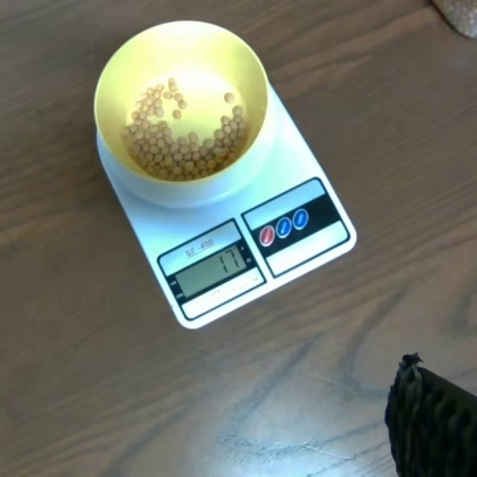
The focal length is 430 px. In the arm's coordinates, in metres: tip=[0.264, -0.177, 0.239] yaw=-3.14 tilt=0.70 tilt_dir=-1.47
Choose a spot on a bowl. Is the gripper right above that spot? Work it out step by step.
Bowl: pixel (192, 52)
Spot straight below the gripper: (214, 356)
Offset right in the image ≈ -0.014 m
Offset up in the image ≈ 0.215 m
Image right, in the arm's axes = (cos(yaw), sin(yaw)) = (cos(-3.14), sin(-3.14)) = (-1.000, -0.002)
Image up, in the arm's axes = (-sin(yaw), cos(yaw)) = (0.002, -1.000)
Move = offset right * image right + offset up * image up = -0.014 * (-1.000, -0.002) + 0.215 * (0.002, -1.000) = (0.014, -0.215) m
Target = tip + move = (0.264, -0.177) + (0.014, -0.215) = (0.278, -0.392) m
Distance to move = sqrt(0.014^2 + (-0.215)^2) = 0.215 m
Lined up (within 0.02 m)? 0.215 >= 0.02, so no
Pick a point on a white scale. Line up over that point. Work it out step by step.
White scale: pixel (231, 247)
Spot straight below the gripper: (214, 356)
Offset right in the image ≈ 0.013 m
Offset up in the image ≈ 0.082 m
Image right, in the arm's axes = (cos(yaw), sin(yaw)) = (cos(-3.14), sin(-3.14)) = (-1.000, -0.002)
Image up, in the arm's axes = (-sin(yaw), cos(yaw)) = (0.002, -1.000)
Move = offset right * image right + offset up * image up = 0.013 * (-1.000, -0.002) + 0.082 * (0.002, -1.000) = (-0.013, -0.082) m
Target = tip + move = (0.264, -0.177) + (-0.013, -0.082) = (0.251, -0.259) m
Distance to move = sqrt((-0.013)^2 + (-0.082)^2) = 0.083 m
Already lined up (within 0.02 m)? 0.083 >= 0.02, so no
